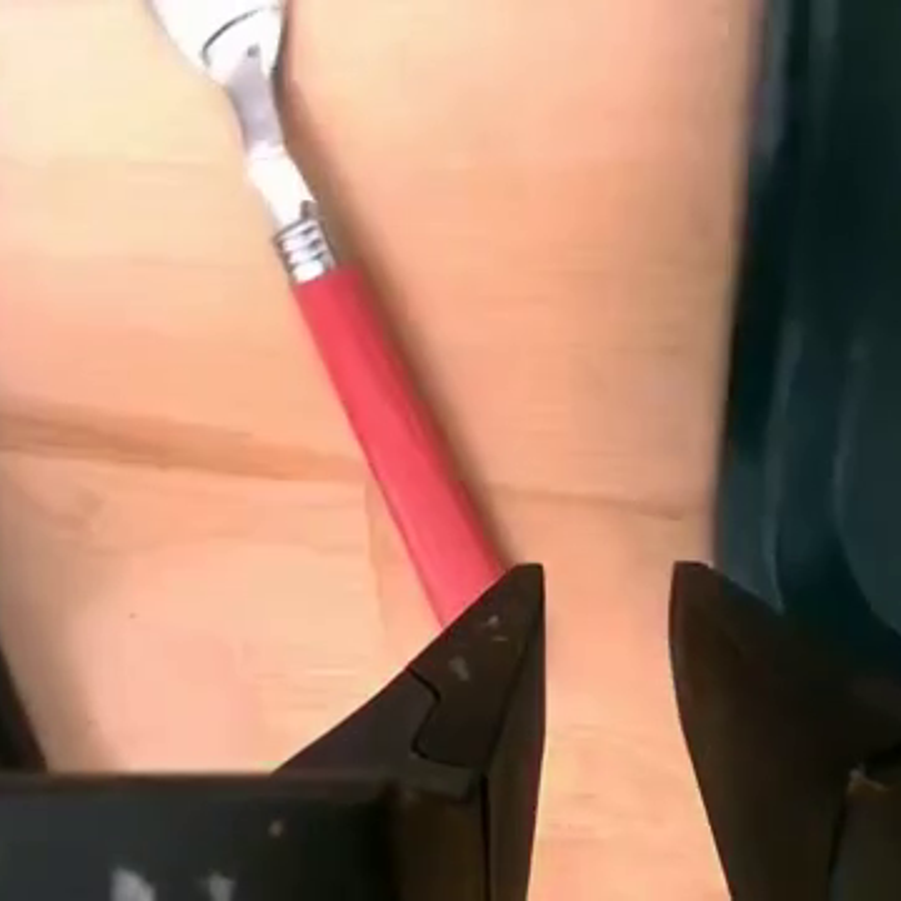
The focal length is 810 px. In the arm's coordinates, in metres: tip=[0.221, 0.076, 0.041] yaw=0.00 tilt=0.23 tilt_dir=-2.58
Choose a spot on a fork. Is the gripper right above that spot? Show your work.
Fork: at (366, 376)
Where the gripper would land: (638, 448)
Gap right in the image ≈ -0.049 m
Gap up in the image ≈ 0.013 m
Image right, in the arm's axes = (cos(yaw), sin(yaw)) = (cos(0.00), sin(0.00)) = (1.000, 0.000)
Image up, in the arm's axes = (-sin(yaw), cos(yaw)) = (0.000, 1.000)
Move = gap right · image right + gap up · image up = -0.049 · (1.000, 0.000) + 0.013 · (0.000, 1.000) = (-0.049, 0.013) m
Goal = tip + move = (0.221, 0.076) + (-0.049, 0.013) = (0.172, 0.089) m
Length of the move = √((-0.049)² + 0.013²) = 0.051 m
Lined up (within 0.02 m)? 0.051 ≥ 0.02, so no
